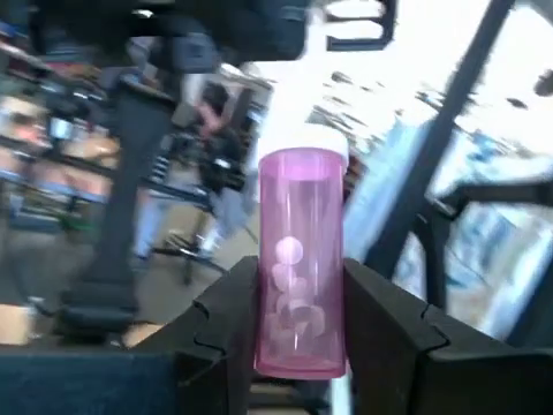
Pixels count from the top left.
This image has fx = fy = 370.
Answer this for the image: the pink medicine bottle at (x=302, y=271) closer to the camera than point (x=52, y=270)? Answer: yes
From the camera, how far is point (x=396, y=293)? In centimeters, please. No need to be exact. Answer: ~8 centimeters
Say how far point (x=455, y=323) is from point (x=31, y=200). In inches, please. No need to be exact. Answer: ~97 inches
